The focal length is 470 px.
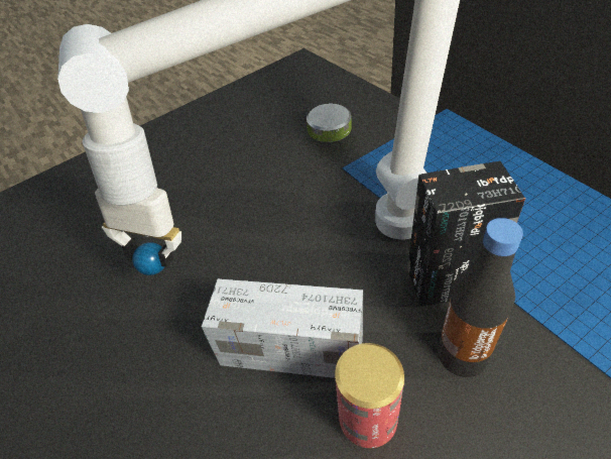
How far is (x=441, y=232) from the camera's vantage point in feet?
1.701

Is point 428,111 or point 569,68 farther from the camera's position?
point 569,68

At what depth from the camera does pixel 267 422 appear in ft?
1.795

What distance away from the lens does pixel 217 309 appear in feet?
1.771

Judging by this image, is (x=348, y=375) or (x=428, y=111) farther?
(x=428, y=111)

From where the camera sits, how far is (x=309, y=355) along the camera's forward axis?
54.0 cm

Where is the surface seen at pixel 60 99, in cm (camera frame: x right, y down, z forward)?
(-132.2, -70.4, 252.8)

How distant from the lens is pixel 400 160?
2.030ft

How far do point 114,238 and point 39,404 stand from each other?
8.90 inches

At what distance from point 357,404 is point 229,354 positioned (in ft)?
0.647

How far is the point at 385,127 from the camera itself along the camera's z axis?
35.42 inches

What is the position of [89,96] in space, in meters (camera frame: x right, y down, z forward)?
(-0.201, -0.124, 0.435)

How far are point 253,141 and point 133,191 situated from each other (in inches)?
16.79

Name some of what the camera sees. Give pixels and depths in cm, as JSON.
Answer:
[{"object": "bottle", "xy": [480, 302], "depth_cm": 45.4}, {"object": "box", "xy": [282, 326], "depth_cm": 51.7}, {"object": "can", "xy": [369, 393], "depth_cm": 43.5}, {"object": "ball", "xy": [147, 258], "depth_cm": 59.0}]

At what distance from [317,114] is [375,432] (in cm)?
59.3

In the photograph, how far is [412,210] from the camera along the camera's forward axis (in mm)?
685

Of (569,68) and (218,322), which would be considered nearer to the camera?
(218,322)

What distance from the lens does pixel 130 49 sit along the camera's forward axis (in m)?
0.428
